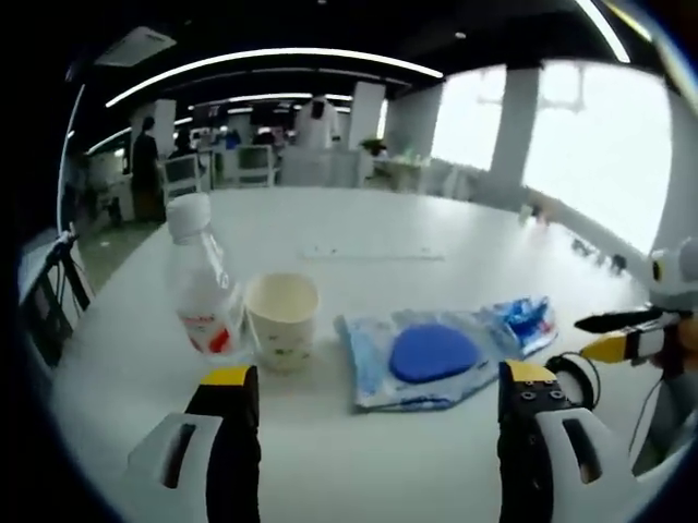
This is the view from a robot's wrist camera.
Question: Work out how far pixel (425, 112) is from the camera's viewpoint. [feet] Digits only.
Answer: 12.8

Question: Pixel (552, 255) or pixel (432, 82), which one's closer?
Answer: pixel (552, 255)

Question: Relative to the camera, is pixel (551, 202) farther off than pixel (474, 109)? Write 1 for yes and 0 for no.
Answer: 0

